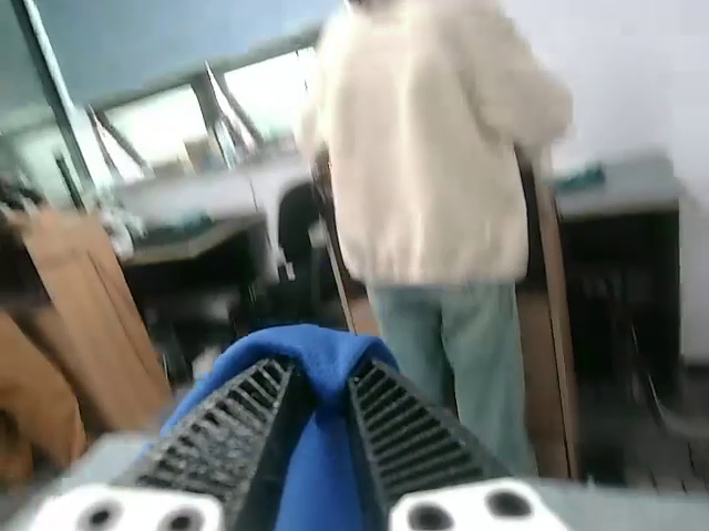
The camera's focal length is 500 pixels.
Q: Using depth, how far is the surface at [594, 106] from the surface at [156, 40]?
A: 1.97 m
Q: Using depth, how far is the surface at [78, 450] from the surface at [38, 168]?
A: 1.85 m
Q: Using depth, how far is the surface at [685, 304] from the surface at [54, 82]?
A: 3.13 m
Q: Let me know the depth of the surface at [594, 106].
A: 1.57 m
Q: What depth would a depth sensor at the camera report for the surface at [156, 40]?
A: 2.42 m
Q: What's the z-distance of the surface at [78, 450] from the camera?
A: 1.84 m
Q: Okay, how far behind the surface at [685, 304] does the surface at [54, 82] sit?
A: 1.14 m
